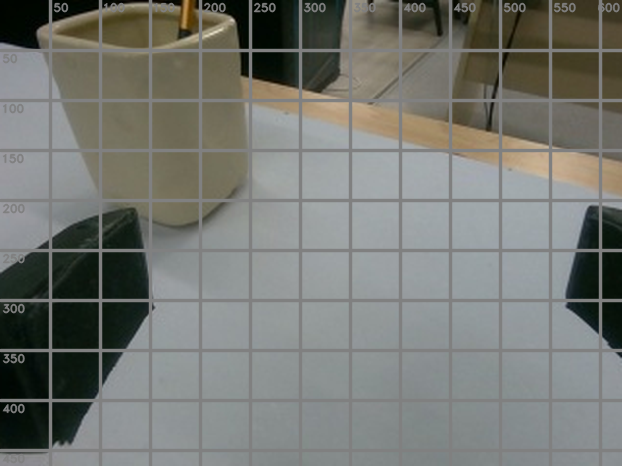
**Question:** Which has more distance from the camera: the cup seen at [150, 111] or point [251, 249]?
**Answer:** point [251, 249]

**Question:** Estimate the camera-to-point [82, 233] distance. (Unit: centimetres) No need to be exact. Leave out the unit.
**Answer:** 7

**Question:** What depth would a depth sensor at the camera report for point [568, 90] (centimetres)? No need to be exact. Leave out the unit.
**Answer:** 128

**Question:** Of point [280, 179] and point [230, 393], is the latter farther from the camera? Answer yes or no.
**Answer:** no

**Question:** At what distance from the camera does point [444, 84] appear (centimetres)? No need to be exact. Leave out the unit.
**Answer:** 233

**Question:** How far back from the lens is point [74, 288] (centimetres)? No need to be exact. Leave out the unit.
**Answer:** 7

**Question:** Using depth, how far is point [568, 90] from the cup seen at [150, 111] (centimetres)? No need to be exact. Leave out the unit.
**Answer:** 144

